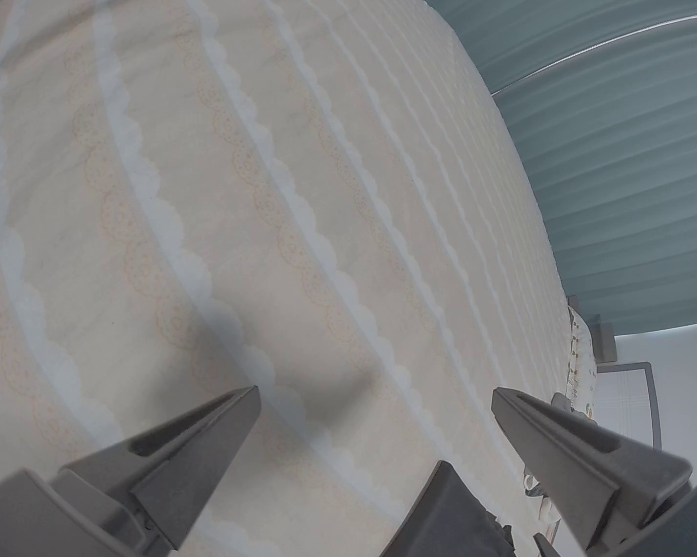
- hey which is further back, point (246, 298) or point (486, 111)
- point (486, 111)
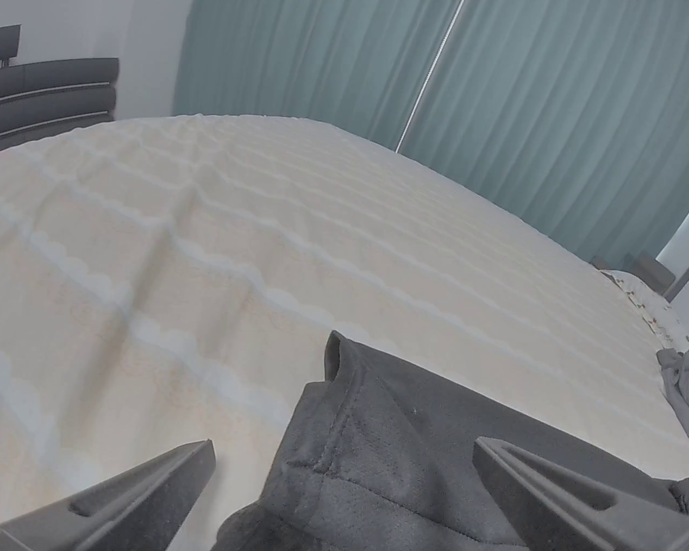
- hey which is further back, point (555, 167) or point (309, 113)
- point (309, 113)
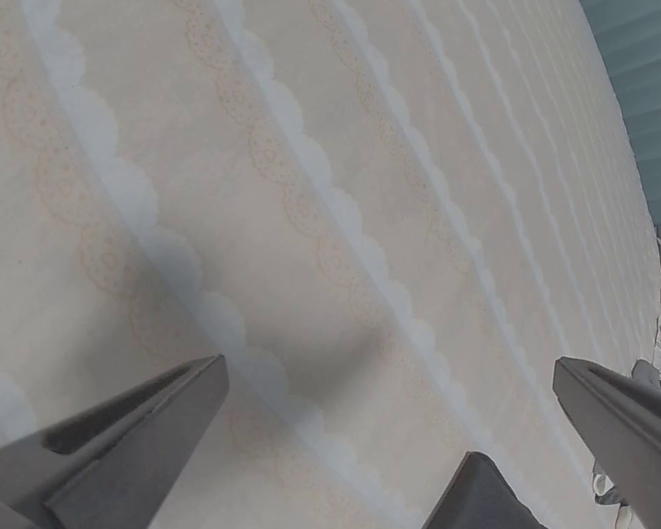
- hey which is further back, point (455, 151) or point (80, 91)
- point (455, 151)
